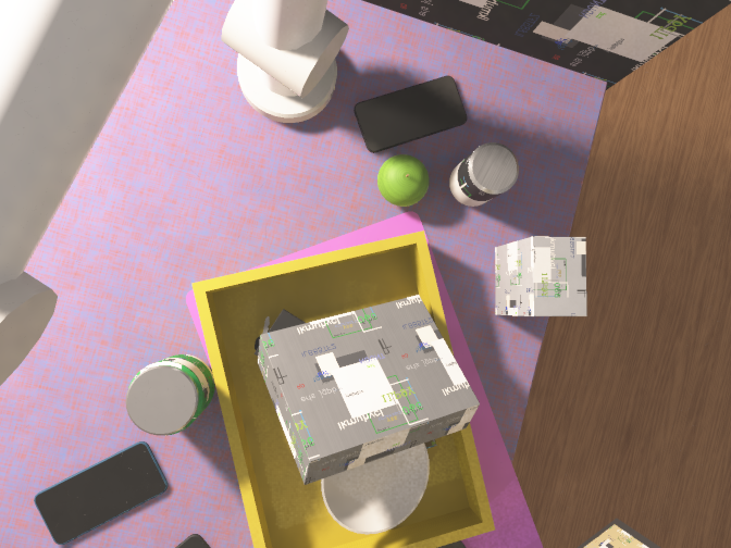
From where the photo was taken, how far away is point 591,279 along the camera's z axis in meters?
1.718

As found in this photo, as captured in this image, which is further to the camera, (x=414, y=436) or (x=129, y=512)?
(x=129, y=512)

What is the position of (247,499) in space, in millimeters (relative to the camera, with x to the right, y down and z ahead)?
(-145, 278, 892)

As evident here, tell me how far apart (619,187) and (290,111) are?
1.064 meters

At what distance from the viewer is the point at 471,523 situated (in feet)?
3.033

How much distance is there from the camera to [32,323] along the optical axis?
48.1 centimetres

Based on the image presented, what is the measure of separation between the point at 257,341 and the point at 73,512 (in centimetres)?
31.4

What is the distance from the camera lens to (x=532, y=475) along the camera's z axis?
1.683 metres

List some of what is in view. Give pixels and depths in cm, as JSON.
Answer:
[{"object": "box", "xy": [363, 386], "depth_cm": 81.7}, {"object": "can", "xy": [484, 174], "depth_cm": 89.1}, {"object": "phone", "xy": [100, 493], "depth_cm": 94.2}, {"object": "bowl", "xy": [378, 492], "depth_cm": 93.6}]

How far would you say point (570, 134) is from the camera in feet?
3.384

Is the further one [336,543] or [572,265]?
[336,543]

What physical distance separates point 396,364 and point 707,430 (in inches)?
48.67

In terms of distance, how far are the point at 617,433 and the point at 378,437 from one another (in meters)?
1.125

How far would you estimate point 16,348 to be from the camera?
0.486m

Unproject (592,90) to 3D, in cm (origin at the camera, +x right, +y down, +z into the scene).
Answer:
(33.5, -27.1, 103.8)

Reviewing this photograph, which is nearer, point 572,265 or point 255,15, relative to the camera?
point 255,15

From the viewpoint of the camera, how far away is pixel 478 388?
1.001 metres

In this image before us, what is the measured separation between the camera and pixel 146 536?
953 mm
